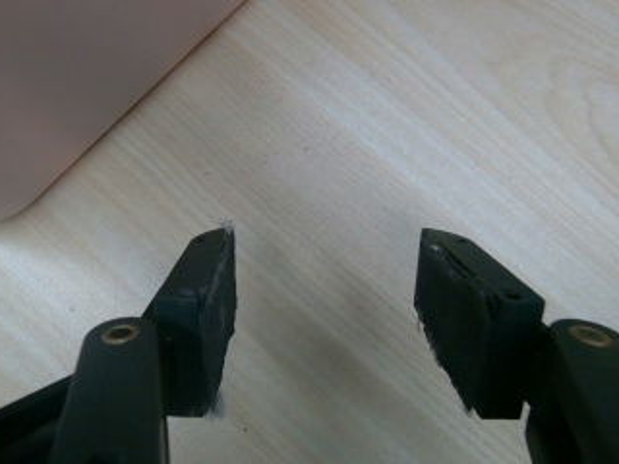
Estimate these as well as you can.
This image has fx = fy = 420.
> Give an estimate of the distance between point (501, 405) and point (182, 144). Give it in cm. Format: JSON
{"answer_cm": 11.0}
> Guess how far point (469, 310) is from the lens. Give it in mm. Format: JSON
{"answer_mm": 77}
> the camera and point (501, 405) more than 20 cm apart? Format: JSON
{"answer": false}
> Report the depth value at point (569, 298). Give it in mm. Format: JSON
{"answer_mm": 132}
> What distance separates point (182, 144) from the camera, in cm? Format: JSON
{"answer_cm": 13.1}
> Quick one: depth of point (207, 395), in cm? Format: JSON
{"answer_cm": 7.2}
